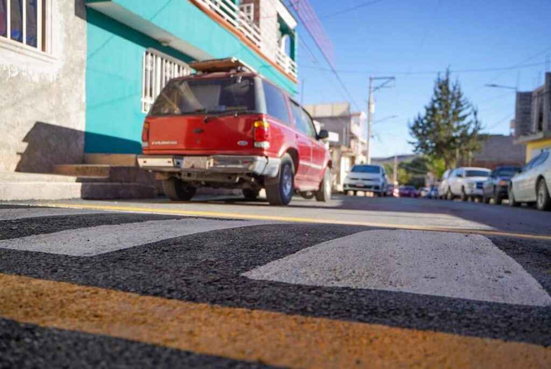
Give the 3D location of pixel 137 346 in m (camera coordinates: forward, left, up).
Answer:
(1.19, 0.37, -0.44)

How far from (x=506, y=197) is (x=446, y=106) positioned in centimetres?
2764

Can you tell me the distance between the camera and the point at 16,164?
23.1 feet

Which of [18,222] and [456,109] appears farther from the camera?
[456,109]

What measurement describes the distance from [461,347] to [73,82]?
8445 millimetres

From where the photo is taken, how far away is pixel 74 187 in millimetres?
6508

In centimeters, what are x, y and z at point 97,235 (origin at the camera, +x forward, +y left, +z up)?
(279, 113, -32)

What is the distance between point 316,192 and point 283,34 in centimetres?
1288

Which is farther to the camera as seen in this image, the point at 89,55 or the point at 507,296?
the point at 89,55

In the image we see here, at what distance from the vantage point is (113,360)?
1110mm

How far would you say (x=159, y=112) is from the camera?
6.81 metres

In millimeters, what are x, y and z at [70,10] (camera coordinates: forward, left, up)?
(8031, 3754, 3178)

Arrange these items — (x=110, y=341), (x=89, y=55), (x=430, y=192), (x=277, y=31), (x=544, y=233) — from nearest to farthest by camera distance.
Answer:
(x=110, y=341) < (x=544, y=233) < (x=89, y=55) < (x=277, y=31) < (x=430, y=192)

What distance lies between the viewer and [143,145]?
269 inches

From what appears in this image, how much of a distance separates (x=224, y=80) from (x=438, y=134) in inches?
1465

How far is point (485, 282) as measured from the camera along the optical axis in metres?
2.02

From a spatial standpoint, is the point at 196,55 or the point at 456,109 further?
the point at 456,109

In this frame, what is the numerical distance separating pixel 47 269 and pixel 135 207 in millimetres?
3494

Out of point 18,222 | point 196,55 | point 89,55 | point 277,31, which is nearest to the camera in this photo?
point 18,222

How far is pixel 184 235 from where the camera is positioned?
2939mm

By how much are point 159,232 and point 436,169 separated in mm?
55959

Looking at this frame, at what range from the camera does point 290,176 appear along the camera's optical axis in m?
7.52

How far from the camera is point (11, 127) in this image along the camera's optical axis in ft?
22.6
